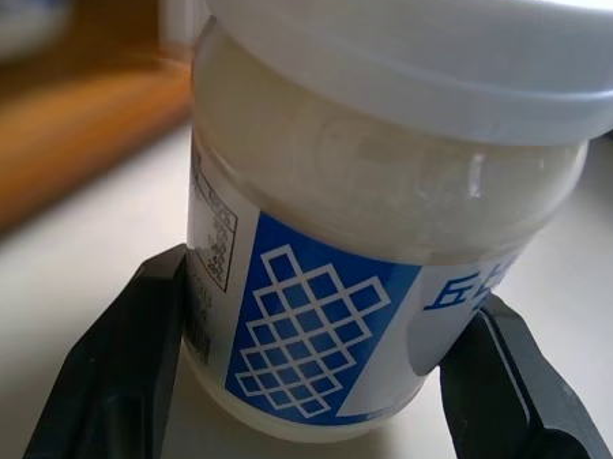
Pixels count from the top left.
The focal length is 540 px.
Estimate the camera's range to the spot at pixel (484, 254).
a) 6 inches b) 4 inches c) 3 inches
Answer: c)
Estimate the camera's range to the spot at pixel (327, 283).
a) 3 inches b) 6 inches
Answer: a)
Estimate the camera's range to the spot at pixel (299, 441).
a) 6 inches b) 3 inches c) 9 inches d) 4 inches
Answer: d)
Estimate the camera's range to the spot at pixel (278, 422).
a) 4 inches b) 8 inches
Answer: a)
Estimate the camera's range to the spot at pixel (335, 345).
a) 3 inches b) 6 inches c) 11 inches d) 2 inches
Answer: a)
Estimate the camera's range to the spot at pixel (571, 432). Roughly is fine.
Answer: 3 inches
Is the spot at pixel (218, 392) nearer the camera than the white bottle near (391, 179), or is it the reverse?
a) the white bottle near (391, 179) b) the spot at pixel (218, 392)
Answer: a)
